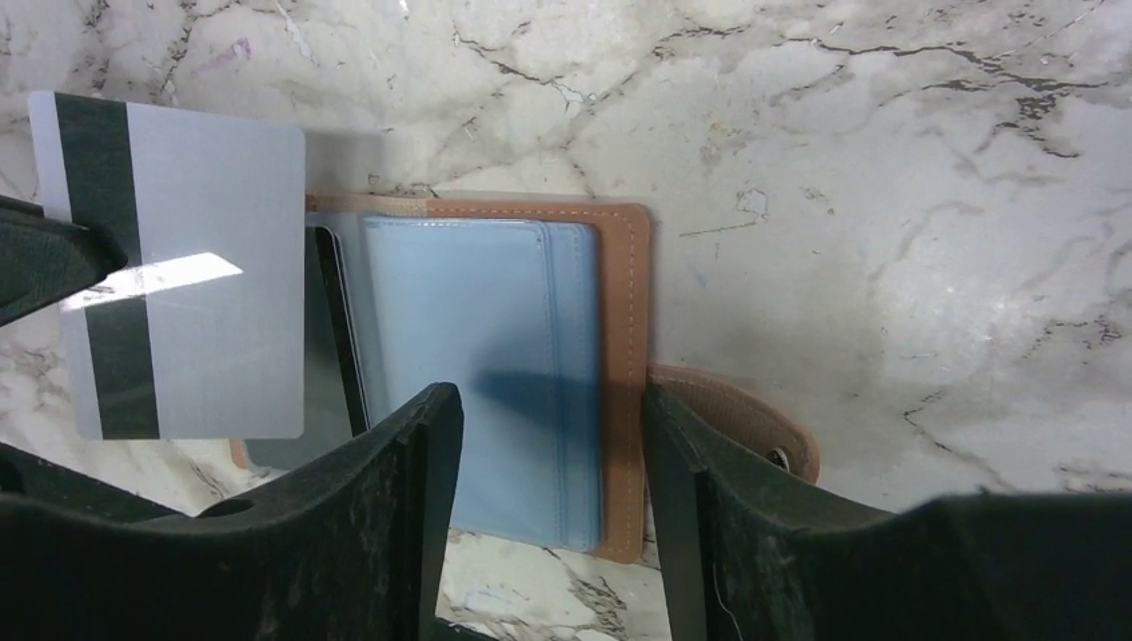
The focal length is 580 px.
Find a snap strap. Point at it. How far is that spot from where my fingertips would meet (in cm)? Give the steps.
Where the fingertips would meet: at (549, 398), depth ≈ 14.9 cm
Snap strap: at (748, 417), depth ≈ 14.4 cm
Ahead = object depth - fingertip depth = 14.4 - 14.9 = -0.5 cm
Right of the fingertips ≈ 5.0 cm
Down from the fingertips ≈ 0.4 cm
Distance = √(ahead² + right² + down²) = √((-0.5)² + 5.0² + 0.4²) = 5.0 cm
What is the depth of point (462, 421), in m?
0.147
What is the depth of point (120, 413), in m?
0.148
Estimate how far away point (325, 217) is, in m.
0.168
